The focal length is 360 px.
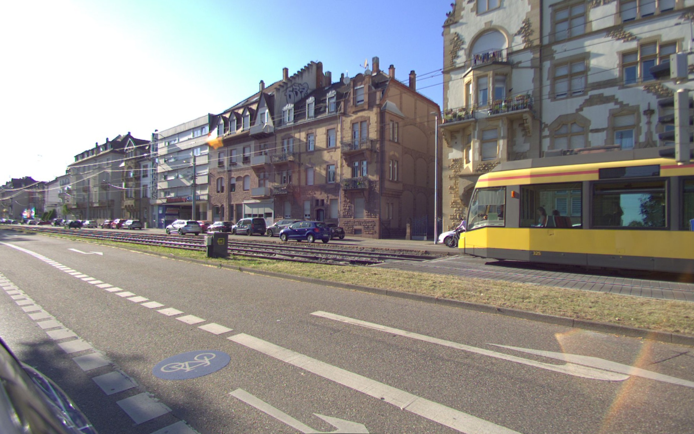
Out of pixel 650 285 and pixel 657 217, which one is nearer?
pixel 650 285

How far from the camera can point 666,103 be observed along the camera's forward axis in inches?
232

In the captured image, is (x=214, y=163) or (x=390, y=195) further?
(x=214, y=163)

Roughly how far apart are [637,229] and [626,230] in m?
0.22

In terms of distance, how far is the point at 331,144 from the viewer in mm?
35736

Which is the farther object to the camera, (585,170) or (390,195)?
(390,195)

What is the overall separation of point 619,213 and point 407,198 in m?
26.0

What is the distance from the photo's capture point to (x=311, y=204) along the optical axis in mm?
37094

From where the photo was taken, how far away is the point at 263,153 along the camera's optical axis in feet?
140

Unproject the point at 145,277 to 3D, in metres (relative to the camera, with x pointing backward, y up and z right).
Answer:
(-9.14, -1.53, -4.98)

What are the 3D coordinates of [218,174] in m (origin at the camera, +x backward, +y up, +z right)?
(-48.66, 5.43, -16.65)

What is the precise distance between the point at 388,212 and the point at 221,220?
2597 centimetres

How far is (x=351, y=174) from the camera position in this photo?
1321 inches

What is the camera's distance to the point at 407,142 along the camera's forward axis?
3526 centimetres

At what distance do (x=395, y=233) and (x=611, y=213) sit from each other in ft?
73.6

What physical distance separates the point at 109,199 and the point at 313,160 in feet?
200

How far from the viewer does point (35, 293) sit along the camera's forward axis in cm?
739

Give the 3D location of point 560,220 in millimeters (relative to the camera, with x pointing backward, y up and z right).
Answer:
(-10275, -130, 6241)

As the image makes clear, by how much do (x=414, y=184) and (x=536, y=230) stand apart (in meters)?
26.1

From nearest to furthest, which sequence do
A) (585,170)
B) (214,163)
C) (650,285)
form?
(650,285) → (585,170) → (214,163)

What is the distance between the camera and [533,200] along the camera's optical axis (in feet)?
34.9

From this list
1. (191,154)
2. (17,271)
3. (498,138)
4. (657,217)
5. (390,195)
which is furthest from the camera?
(191,154)

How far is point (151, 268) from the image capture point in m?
10.8
